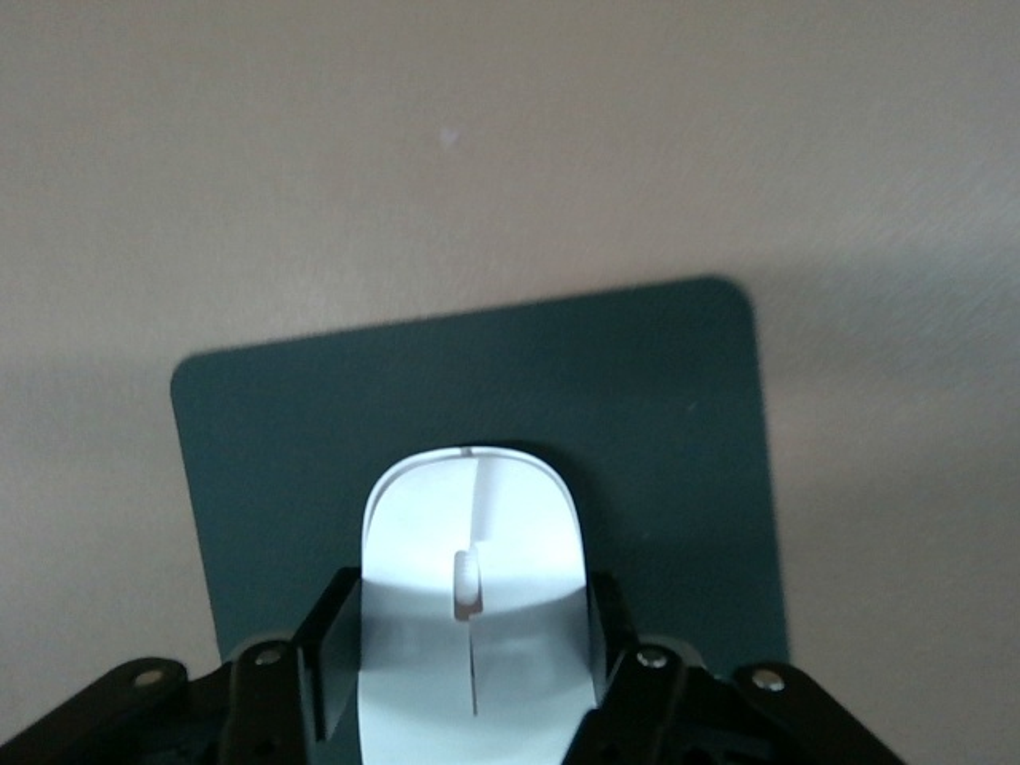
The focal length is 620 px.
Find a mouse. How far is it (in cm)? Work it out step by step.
Position in the image: (475, 662)
Edges: (362, 605), (585, 605)
Size in the image = 585 - 362 = 223 px
Actual size ≈ 5.2 cm
Depth = focal length · actual size / size in the image = 620 · 5.2 / 223 = 14.5 cm
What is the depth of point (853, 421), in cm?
15.7
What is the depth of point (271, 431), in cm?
17.4
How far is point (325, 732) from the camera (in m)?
0.125
